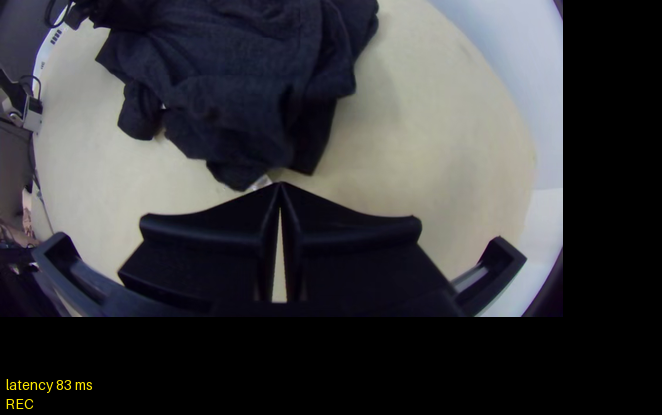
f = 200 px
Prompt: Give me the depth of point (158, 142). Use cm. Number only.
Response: 17.2

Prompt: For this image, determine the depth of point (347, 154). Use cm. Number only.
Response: 16.1

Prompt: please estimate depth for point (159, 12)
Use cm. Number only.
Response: 18.8

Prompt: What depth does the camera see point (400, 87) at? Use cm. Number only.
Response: 17.0

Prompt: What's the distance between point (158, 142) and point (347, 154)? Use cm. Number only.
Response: 17.6

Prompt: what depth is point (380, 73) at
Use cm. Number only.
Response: 17.4

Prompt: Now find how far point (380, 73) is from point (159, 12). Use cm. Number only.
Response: 27.3

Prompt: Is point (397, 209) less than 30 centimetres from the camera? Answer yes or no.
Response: Yes

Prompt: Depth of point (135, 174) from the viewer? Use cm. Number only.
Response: 16.7

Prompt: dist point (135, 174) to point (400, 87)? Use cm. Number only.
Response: 28.3

